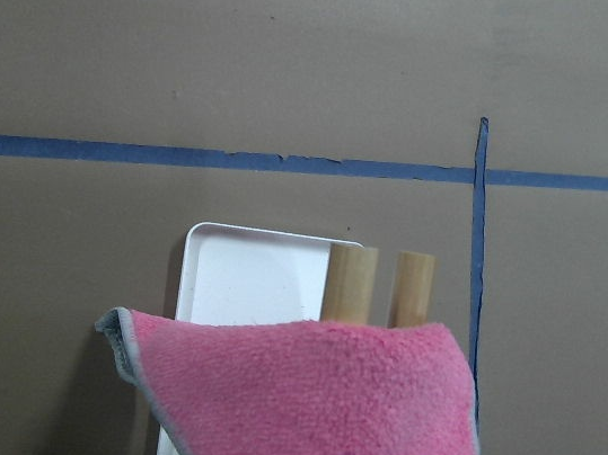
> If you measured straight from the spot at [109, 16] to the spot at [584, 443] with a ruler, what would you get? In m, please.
0.416
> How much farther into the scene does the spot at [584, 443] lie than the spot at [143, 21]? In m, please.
0.107
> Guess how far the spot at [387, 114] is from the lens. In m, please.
0.323
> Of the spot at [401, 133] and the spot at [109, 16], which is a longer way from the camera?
spot at [401, 133]
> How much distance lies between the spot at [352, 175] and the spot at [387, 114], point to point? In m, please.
0.044
